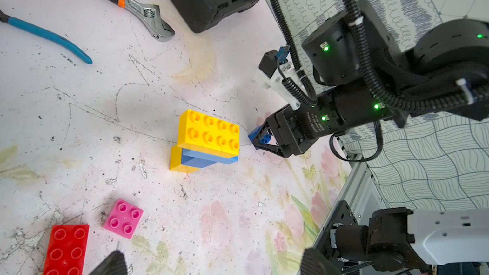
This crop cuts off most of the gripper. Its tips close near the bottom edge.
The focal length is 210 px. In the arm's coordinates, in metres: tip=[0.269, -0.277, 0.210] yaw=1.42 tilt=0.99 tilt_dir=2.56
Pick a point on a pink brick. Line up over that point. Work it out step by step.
Pink brick: pixel (123, 219)
Where the gripper would land: (123, 246)
Offset right in the picture ≈ -0.007 m
Offset up in the picture ≈ 0.026 m
Picture right, in the arm's axes = (cos(yaw), sin(yaw)) = (cos(1.42), sin(1.42)) = (0.150, 0.989)
Picture up, in the arm's axes = (-sin(yaw), cos(yaw)) = (-0.989, 0.150)
Move = offset right · picture right + offset up · picture up = -0.007 · (0.150, 0.989) + 0.026 · (-0.989, 0.150) = (-0.027, -0.003) m
Target = tip + move = (0.269, -0.277) + (-0.027, -0.003) = (0.242, -0.280) m
Length of the move = √((-0.027)² + (-0.003)²) = 0.027 m
Already lined up (within 0.02 m)? 0.027 ≥ 0.02, so no
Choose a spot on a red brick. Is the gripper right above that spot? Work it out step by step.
Red brick: pixel (63, 265)
Where the gripper would land: (123, 246)
Offset right in the picture ≈ -0.055 m
Offset up in the picture ≈ -0.013 m
Picture right, in the arm's axes = (cos(yaw), sin(yaw)) = (cos(1.42), sin(1.42)) = (0.150, 0.989)
Picture up, in the arm's axes = (-sin(yaw), cos(yaw)) = (-0.989, 0.150)
Move = offset right · picture right + offset up · picture up = -0.055 · (0.150, 0.989) + (-0.013) · (-0.989, 0.150) = (0.005, -0.056) m
Target = tip + move = (0.269, -0.277) + (0.005, -0.056) = (0.274, -0.333) m
Length of the move = √(0.005² + (-0.056)²) = 0.056 m
Lined up (within 0.02 m)? 0.056 ≥ 0.02, so no
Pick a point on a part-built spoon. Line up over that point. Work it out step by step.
Part-built spoon: pixel (208, 140)
Where the gripper would land: (123, 246)
Offset right in the picture ≈ 0.042 m
Offset up in the picture ≈ 0.089 m
Picture right, in the arm's axes = (cos(yaw), sin(yaw)) = (cos(1.42), sin(1.42)) = (0.150, 0.989)
Picture up, in the arm's axes = (-sin(yaw), cos(yaw)) = (-0.989, 0.150)
Move = offset right · picture right + offset up · picture up = 0.042 · (0.150, 0.989) + 0.089 · (-0.989, 0.150) = (-0.082, 0.055) m
Target = tip + move = (0.269, -0.277) + (-0.082, 0.055) = (0.187, -0.222) m
Length of the move = √((-0.082)² + 0.055²) = 0.099 m
Already lined up (within 0.02 m)? 0.099 ≥ 0.02, so no
